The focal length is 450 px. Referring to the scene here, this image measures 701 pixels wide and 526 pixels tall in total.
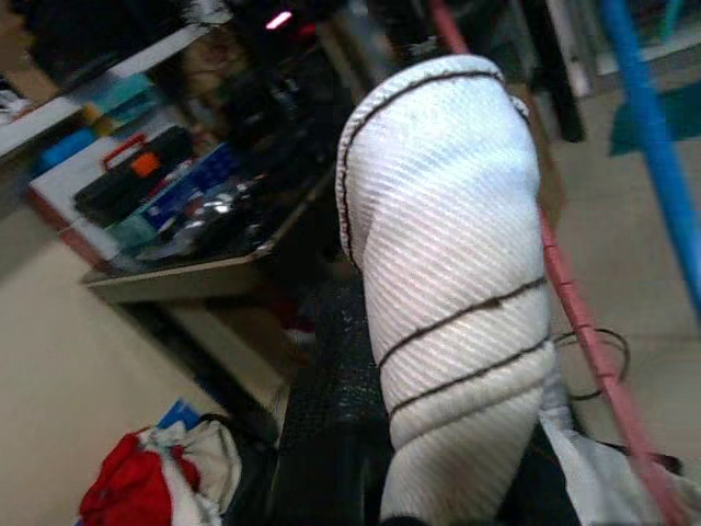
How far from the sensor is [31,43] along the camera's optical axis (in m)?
1.02

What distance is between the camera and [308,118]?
963 mm

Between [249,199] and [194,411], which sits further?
[194,411]

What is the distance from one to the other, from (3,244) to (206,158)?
18.63 inches

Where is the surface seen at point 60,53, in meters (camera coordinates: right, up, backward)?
(-0.671, 0.478, -1.010)

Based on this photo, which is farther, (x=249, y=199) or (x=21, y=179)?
(x=21, y=179)

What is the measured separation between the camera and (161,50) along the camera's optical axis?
3.380ft

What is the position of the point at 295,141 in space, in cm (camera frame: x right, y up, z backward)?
(-11.3, 22.7, -84.0)

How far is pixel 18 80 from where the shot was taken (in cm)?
113.6

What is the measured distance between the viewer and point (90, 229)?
957 millimetres

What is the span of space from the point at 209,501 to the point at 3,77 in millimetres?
1145

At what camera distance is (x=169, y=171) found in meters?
0.97

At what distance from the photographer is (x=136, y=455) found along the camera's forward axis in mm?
985

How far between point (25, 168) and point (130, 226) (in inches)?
12.72

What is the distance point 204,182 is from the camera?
94.6cm

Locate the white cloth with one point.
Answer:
(449, 275)

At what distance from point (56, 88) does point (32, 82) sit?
9.8cm
